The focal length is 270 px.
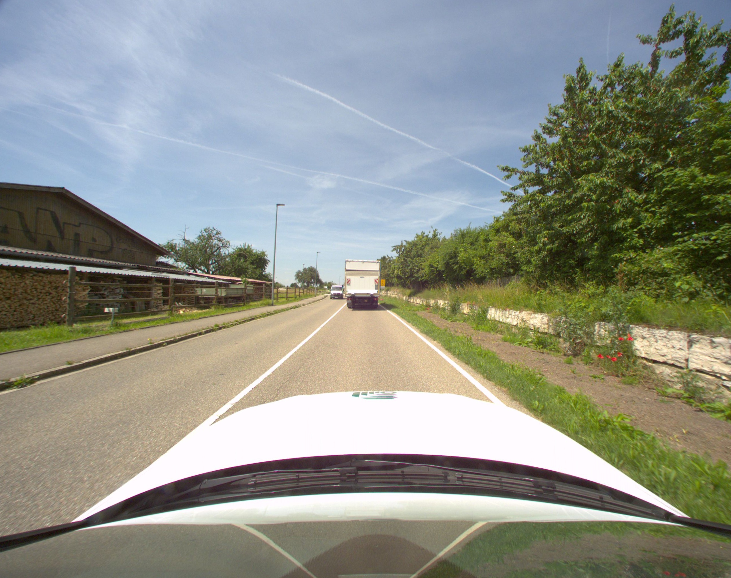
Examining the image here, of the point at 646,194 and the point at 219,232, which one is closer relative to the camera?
the point at 646,194

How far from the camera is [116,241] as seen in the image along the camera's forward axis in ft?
63.7

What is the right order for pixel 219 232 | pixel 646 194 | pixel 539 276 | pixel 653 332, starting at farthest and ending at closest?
1. pixel 219 232
2. pixel 539 276
3. pixel 646 194
4. pixel 653 332

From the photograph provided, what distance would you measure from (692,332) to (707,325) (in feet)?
0.84

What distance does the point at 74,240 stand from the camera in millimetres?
16685

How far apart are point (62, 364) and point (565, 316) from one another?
1098 cm

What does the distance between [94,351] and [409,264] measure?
24.4 m

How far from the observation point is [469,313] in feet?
43.1

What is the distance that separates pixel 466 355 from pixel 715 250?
535 centimetres

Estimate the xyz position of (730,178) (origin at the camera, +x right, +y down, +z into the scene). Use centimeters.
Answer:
(657, -195, 499)

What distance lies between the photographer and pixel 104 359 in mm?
5776

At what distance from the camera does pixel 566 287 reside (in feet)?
30.5

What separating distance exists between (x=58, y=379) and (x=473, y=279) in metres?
18.5

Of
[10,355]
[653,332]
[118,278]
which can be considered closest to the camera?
[653,332]

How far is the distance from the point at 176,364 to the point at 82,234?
18842mm

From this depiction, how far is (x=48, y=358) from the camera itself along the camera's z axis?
537cm

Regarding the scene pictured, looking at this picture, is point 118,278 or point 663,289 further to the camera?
point 118,278

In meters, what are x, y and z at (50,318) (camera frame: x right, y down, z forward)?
(-12.14, 1.16, 10.37)

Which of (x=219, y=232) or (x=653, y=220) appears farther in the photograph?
(x=219, y=232)

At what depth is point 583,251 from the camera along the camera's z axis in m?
8.71

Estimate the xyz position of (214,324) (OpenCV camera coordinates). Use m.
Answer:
(-6.15, 1.43, 10.76)

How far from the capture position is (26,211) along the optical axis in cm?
1431

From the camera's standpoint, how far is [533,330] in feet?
24.6
